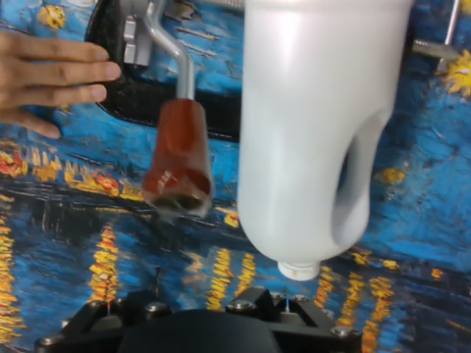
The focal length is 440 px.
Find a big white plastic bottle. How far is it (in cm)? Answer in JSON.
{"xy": [312, 127], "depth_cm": 33.5}
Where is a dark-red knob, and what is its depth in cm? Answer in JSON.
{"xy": [178, 156], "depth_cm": 24.6}
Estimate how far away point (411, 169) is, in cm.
45.9
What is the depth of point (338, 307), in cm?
49.5
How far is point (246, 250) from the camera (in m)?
0.48
